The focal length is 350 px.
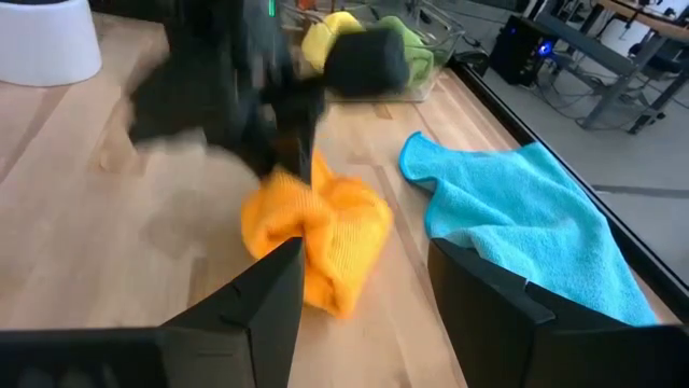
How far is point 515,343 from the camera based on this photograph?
65mm

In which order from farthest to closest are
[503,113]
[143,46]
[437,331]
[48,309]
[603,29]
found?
1. [603,29]
2. [503,113]
3. [143,46]
4. [437,331]
5. [48,309]

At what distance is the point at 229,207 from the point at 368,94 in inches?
6.02

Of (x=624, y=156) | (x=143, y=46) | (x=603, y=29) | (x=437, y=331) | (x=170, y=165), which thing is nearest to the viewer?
(x=437, y=331)

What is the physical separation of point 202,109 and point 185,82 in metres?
0.01

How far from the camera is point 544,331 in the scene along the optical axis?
58 mm

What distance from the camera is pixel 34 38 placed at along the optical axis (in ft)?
1.00

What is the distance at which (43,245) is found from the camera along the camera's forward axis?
0.714 feet

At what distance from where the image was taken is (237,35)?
0.16 metres

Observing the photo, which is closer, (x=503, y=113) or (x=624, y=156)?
(x=503, y=113)

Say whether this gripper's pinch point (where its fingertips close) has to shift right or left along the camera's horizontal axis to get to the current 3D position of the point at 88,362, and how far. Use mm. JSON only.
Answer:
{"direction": "left", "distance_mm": 36}

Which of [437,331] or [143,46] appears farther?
[143,46]

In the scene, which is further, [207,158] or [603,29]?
[603,29]

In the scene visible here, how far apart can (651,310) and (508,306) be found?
329mm

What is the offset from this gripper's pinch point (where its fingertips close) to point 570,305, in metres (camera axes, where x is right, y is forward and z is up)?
(0.033, -0.042, -0.003)

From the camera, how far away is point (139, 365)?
34mm

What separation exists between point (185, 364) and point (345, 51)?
17.8cm

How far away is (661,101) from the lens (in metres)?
3.23

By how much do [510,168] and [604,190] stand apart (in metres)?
2.50

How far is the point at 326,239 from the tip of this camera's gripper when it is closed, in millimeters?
102

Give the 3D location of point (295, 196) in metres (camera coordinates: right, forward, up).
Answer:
(-0.028, 0.205, -0.003)

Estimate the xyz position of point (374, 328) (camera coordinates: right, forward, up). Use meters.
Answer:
(0.021, 0.232, -0.090)

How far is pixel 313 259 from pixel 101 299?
126 mm

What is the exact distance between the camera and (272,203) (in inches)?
8.16

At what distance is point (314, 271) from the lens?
0.686 feet

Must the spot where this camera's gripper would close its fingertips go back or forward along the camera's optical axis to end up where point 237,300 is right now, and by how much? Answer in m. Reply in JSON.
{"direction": "back", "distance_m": 0.045}

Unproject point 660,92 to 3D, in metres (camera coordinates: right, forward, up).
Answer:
(3.072, 3.352, 0.963)
